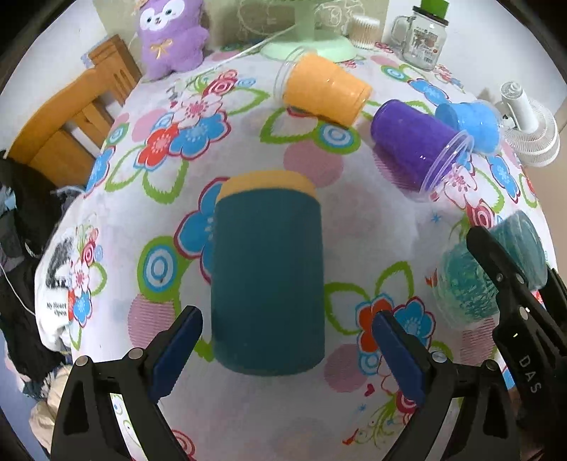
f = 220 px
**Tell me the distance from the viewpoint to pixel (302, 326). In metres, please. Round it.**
0.10 m

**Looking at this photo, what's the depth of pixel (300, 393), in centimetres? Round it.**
13 cm

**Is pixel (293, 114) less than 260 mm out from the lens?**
yes

